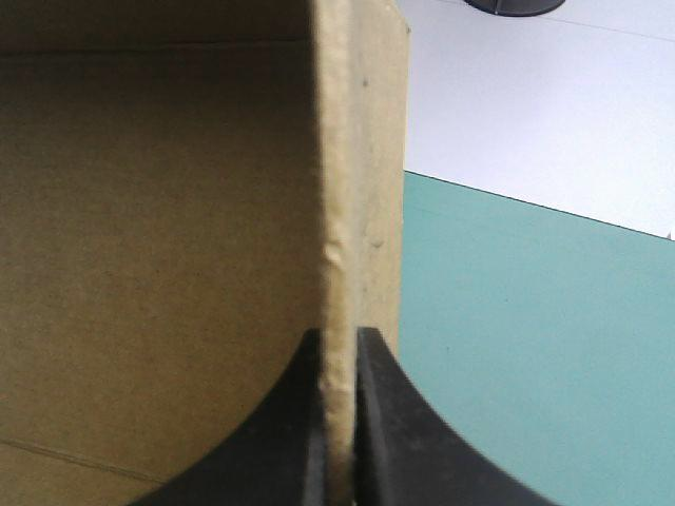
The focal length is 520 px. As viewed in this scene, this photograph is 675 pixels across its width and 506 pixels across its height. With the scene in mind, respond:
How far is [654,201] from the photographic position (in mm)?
617

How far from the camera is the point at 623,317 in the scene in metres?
0.542

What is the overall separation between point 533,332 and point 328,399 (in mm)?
498

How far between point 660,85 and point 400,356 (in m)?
0.505

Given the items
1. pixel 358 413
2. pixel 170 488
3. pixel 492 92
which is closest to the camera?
pixel 170 488

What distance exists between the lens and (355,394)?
0.094 metres

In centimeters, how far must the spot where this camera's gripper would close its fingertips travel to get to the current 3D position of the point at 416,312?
44.3

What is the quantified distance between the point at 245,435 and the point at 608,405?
51.4 centimetres

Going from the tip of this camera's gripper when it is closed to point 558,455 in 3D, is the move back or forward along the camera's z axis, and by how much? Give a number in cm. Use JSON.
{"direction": "forward", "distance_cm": 34.7}

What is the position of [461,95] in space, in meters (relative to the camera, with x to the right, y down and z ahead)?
(0.168, -0.179, 0.701)

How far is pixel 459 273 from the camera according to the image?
0.579m

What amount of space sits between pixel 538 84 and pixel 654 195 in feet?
0.661

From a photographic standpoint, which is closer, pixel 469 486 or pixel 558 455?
pixel 469 486

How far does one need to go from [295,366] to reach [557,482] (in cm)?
45.5

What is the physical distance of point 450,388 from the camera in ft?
1.665

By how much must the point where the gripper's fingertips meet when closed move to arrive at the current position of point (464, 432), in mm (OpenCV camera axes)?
(117, 157, 362)

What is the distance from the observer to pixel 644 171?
25.01 inches

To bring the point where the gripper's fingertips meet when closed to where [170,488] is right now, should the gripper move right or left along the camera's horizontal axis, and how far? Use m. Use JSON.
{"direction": "left", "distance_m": 0.021}

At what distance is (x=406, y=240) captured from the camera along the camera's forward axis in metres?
0.606

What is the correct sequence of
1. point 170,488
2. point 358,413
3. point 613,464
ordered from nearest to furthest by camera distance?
1. point 170,488
2. point 358,413
3. point 613,464

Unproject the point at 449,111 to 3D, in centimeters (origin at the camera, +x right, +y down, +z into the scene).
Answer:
(15.0, -15.6, 69.2)

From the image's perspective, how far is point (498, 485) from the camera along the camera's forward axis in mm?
64

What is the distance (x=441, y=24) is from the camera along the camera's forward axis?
2.514ft

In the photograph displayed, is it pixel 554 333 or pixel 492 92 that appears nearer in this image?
pixel 554 333

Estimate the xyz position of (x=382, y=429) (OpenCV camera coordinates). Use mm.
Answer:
(7, 30, 78)

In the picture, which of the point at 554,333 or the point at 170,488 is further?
the point at 554,333

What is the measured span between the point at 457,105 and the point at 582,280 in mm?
275
